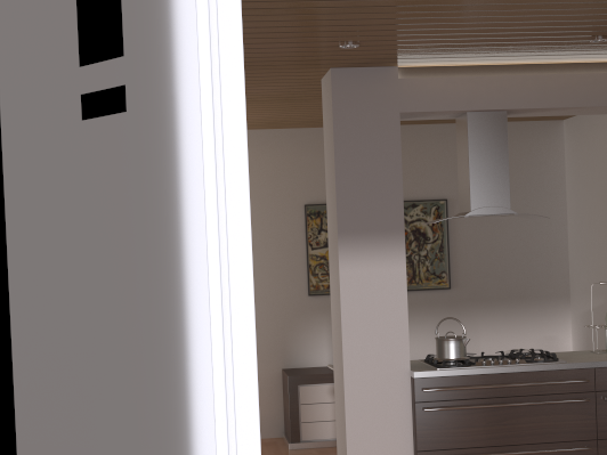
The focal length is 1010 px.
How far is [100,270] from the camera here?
237 centimetres

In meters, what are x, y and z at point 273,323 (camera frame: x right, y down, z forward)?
(-0.27, 0.84, 8.82)

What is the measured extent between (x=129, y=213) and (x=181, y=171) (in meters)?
0.16

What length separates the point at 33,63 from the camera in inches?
93.2

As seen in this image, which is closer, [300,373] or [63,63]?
[63,63]

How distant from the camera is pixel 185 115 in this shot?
2407mm

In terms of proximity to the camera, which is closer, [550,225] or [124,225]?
[124,225]

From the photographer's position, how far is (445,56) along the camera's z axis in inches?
226

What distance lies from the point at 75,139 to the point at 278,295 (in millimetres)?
6512

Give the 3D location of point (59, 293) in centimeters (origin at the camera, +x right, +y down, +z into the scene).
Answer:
(-57, 16, 236)

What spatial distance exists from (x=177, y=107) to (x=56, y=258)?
455mm

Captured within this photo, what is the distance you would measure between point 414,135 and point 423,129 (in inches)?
3.8

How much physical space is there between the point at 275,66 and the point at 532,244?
13.5ft

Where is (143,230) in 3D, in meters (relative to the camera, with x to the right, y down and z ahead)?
(-0.38, 0.01, 2.39)

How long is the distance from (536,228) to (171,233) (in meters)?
7.14

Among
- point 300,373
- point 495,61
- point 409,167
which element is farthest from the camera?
point 409,167

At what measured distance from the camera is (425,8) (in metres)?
4.55

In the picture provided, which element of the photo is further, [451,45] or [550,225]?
[550,225]

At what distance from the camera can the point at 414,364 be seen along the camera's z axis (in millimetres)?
6260

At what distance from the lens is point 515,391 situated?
5958mm

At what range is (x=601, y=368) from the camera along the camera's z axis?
6023 mm

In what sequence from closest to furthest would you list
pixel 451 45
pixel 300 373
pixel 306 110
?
pixel 451 45, pixel 306 110, pixel 300 373

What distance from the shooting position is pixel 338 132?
595 cm
